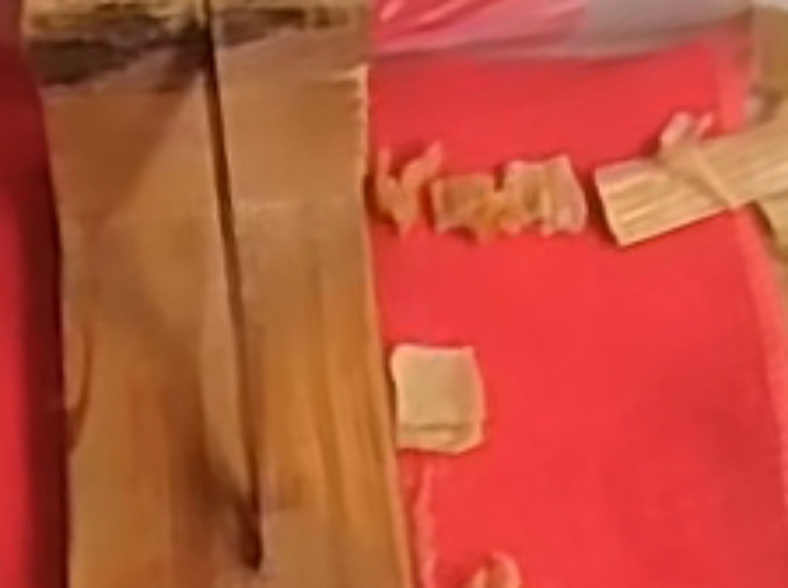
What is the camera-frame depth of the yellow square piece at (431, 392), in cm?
38.0
